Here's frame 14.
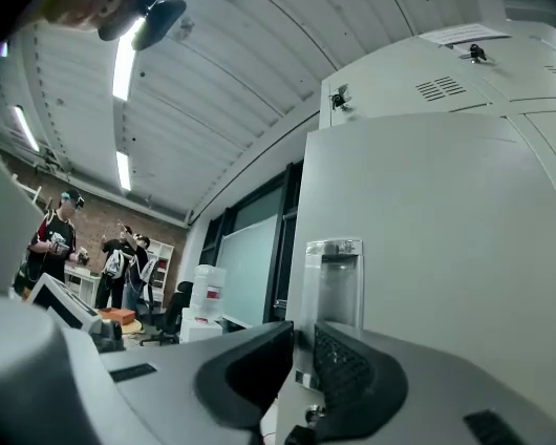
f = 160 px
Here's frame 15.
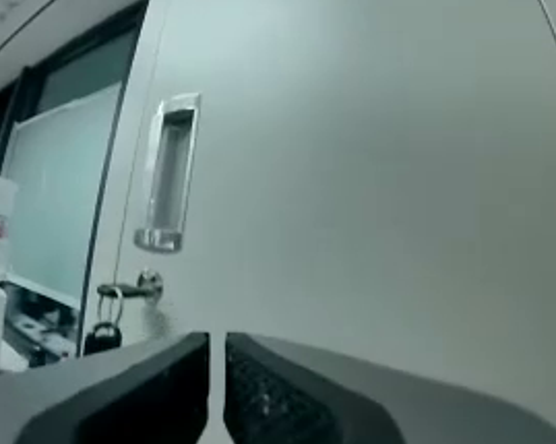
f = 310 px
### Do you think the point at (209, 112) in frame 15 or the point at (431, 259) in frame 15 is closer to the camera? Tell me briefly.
The point at (431, 259) in frame 15, I think.

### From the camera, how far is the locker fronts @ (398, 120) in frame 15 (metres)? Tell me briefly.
Approximately 0.14 m.

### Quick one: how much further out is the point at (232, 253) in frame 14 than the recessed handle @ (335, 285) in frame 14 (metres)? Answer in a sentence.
Depth difference is 2.23 m.

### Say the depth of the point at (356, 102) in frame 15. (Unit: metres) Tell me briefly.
Close to 0.15 m.

